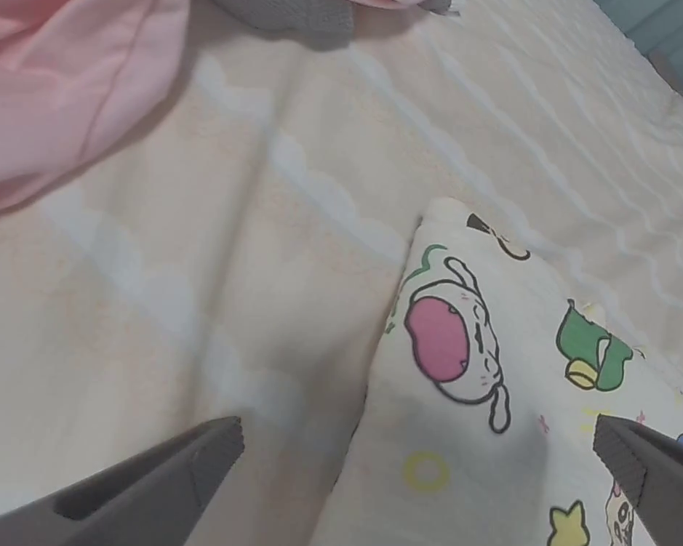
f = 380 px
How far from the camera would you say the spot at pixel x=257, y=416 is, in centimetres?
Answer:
It's 11.6 centimetres away.
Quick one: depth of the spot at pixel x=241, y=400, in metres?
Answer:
Its depth is about 0.116 metres.
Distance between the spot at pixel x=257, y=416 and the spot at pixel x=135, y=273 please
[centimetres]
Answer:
My estimate is 5.8 centimetres.
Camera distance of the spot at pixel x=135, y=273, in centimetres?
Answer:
About 11.6 centimetres.
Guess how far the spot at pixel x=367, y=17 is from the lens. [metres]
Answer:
Looks like 0.197 metres.
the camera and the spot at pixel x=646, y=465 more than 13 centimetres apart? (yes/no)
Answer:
No.
